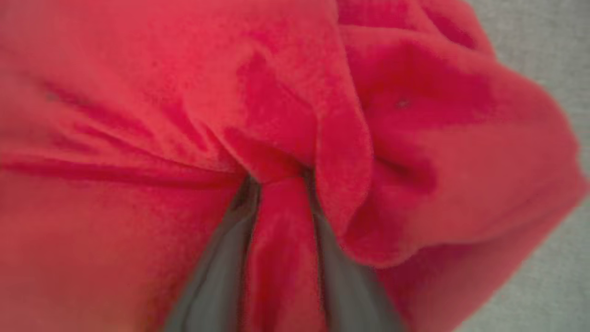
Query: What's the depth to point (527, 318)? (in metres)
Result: About 0.091 metres from the camera.
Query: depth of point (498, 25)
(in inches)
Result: It's about 2.8 inches away.
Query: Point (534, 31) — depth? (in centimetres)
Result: The camera is 7.0 centimetres from point (534, 31).
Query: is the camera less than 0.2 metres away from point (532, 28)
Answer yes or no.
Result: Yes.
